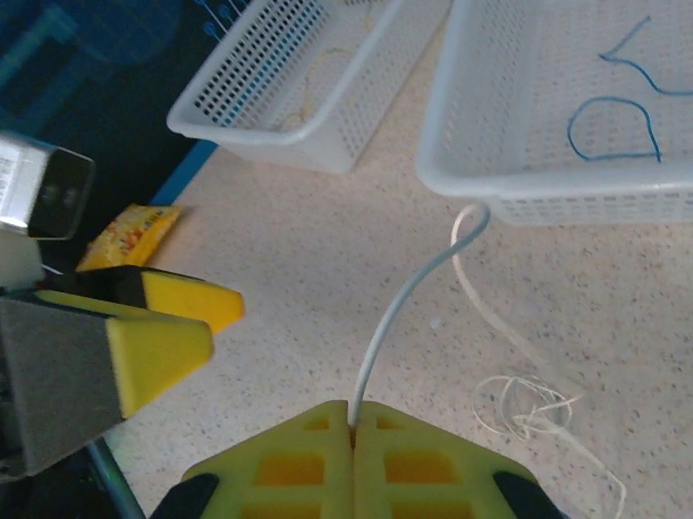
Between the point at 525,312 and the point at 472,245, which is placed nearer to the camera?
the point at 525,312

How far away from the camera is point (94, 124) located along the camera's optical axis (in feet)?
2.012

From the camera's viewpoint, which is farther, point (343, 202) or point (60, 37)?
point (60, 37)

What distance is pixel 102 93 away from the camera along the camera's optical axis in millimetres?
607

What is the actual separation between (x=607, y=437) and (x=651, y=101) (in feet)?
0.859

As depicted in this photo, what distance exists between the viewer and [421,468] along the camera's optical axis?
7.3 centimetres

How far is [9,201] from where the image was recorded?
0.182 meters

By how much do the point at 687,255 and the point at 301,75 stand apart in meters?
0.514

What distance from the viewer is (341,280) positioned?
0.422 m

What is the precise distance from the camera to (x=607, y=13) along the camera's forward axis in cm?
41.4

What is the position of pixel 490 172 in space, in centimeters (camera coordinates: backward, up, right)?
(-35.9, 7.0, 11.7)

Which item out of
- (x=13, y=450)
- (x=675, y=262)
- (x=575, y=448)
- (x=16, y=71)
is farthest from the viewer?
(x=16, y=71)

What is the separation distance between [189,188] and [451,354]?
0.467 metres

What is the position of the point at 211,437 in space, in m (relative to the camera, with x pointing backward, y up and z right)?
(-0.403, -0.163, -0.123)

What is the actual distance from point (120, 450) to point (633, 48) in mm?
617

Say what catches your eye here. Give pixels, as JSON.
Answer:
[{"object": "whitish cable", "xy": [398, 301]}, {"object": "blue-grey cord", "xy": [613, 126]}]

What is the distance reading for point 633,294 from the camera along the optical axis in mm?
294

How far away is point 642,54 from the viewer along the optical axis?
373 mm
